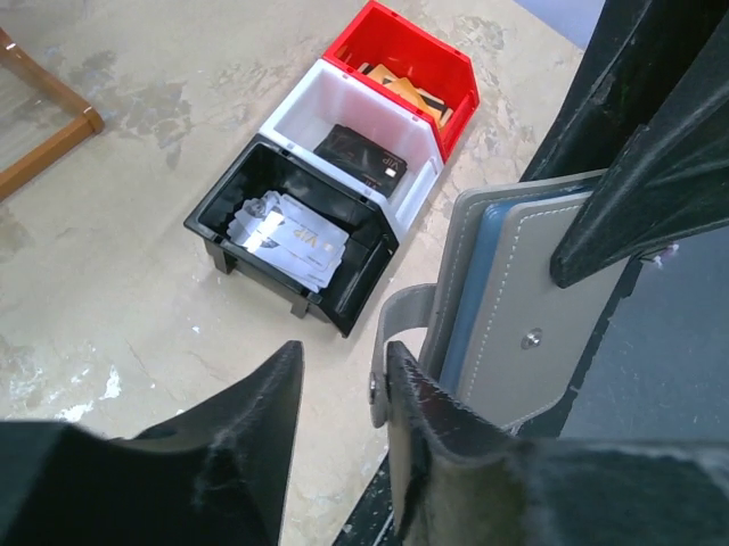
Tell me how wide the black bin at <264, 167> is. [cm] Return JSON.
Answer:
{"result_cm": 12.2}
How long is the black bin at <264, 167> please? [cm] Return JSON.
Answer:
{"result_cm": 18.1}
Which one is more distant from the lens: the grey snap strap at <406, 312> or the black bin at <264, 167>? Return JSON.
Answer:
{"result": "black bin"}
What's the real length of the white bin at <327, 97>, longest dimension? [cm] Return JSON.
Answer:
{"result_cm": 18.2}
